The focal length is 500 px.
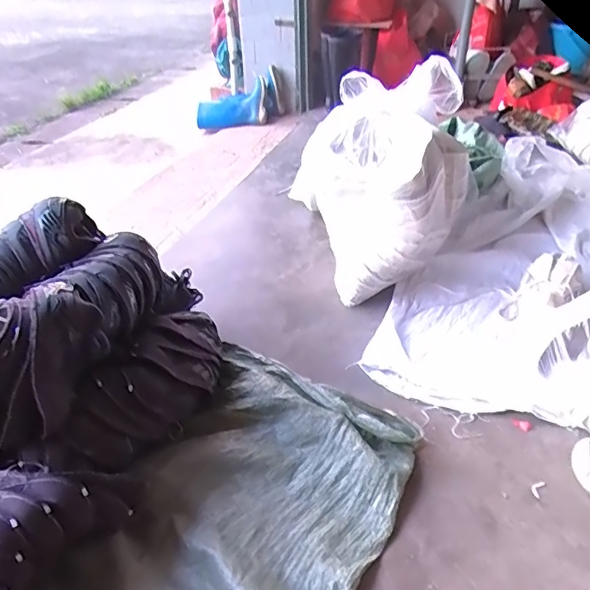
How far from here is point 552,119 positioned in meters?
2.214

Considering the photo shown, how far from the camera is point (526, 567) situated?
76.4 cm

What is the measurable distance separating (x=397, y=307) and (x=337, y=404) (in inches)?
15.04

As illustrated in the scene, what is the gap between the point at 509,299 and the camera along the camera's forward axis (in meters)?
1.285

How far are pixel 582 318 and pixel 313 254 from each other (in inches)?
29.48

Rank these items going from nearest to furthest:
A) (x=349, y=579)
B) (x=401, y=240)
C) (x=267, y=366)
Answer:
(x=349, y=579), (x=267, y=366), (x=401, y=240)

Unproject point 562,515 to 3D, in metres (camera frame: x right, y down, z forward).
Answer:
(0.438, 0.362, 0.825)

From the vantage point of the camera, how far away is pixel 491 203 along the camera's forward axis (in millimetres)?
1725

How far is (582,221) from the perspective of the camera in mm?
1617

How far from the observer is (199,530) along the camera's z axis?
0.796m

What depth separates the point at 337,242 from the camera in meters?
1.349

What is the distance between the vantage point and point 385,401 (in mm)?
1023

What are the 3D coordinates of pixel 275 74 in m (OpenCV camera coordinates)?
(-0.098, -1.121, 2.557)

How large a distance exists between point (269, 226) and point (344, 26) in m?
1.402

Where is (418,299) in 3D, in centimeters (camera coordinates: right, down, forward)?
(31.8, 1.1, 129.9)

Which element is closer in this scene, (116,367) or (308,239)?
(116,367)

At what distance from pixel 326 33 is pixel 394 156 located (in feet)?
5.036

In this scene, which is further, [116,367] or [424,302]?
[424,302]

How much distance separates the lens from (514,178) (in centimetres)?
165.4

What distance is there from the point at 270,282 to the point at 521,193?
2.995ft

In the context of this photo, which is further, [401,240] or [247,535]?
[401,240]

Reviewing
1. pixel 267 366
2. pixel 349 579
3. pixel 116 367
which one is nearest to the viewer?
pixel 349 579

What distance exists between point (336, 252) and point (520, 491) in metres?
0.730
